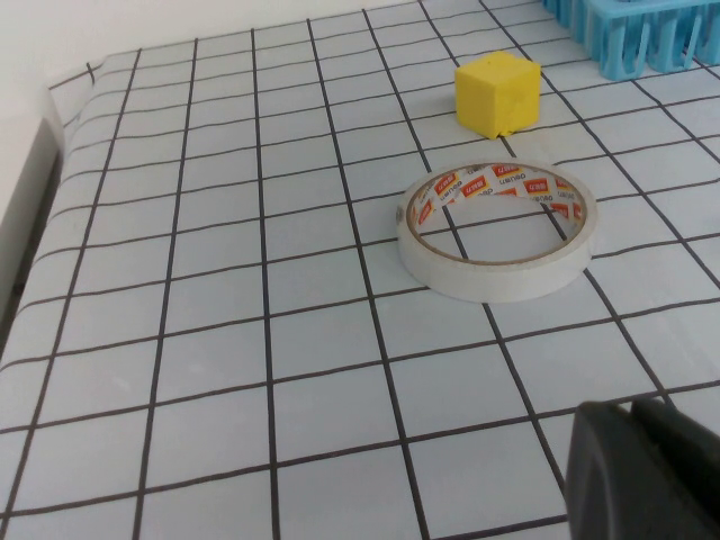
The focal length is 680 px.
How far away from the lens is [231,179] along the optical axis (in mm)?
431

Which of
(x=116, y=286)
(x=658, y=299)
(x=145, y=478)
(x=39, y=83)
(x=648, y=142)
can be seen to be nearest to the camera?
(x=145, y=478)

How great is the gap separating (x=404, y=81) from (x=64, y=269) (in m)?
0.273

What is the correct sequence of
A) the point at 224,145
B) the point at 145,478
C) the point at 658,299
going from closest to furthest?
the point at 145,478, the point at 658,299, the point at 224,145

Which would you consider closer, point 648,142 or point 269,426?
point 269,426

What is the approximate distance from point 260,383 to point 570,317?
0.138 m

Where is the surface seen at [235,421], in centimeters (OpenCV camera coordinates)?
(-5.2, 5.9, 27.9)

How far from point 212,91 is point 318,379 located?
328 mm

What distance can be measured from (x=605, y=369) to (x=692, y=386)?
32 mm

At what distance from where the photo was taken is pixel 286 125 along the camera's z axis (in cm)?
47.9

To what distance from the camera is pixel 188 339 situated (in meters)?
0.321

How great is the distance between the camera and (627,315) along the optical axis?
0.975 ft

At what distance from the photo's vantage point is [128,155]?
47.2 centimetres

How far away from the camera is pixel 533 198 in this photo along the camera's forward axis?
36.8cm

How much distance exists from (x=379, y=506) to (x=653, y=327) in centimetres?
13.9

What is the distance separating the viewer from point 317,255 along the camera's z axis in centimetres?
35.8

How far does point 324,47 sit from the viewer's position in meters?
0.579

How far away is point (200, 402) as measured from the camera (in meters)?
0.290

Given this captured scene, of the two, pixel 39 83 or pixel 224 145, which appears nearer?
pixel 224 145

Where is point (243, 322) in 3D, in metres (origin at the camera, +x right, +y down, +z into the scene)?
(-0.057, 0.022, 0.325)

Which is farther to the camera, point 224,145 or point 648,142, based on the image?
point 224,145

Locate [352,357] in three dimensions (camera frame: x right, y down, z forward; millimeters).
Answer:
(-4, 35, 299)

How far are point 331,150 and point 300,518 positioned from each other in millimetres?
262
